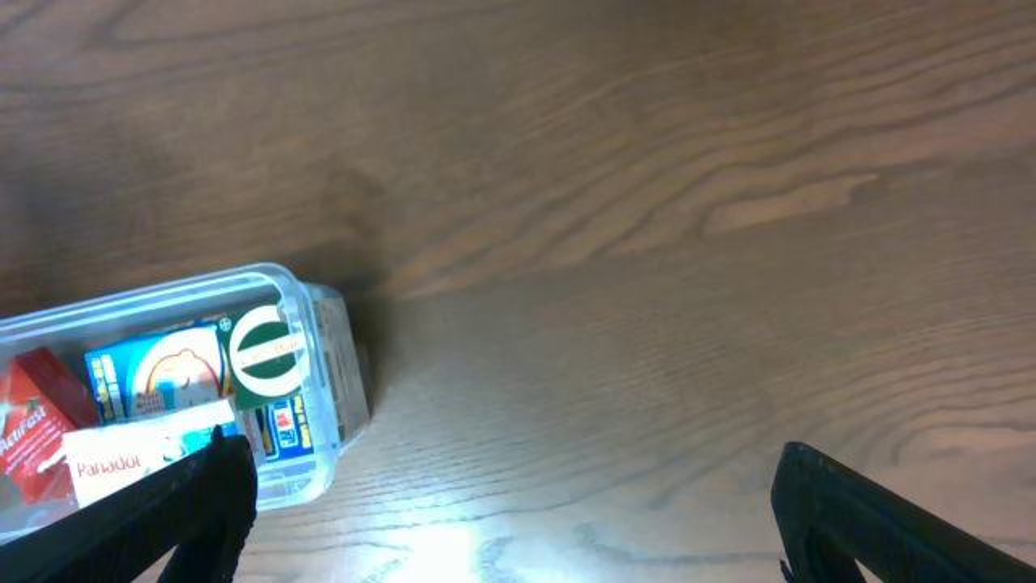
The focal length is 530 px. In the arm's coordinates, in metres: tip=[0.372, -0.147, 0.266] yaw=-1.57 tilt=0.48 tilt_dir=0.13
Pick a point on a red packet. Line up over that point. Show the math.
Red packet: pixel (34, 423)
Spot straight below the gripper: (542, 356)
Offset right in the image ~ -0.319 m
Offset up in the image ~ -0.041 m
Image right, in the arm's axes = (cos(yaw), sin(yaw)) = (cos(-1.57), sin(-1.57)) = (0.001, -1.000)
Image up, in the arm's axes = (-sin(yaw), cos(yaw)) = (1.000, 0.001)
Move = offset right * image right + offset up * image up = -0.319 * (0.001, -1.000) + (-0.041) * (1.000, 0.001) = (-0.041, 0.319) m
Goal = tip + move = (0.372, -0.147) + (-0.041, 0.319) = (0.331, 0.172) m
Length of the move = sqrt((-0.041)**2 + 0.319**2) = 0.322 m
Lined up already (within 0.02 m)? 0.322 >= 0.02, so no
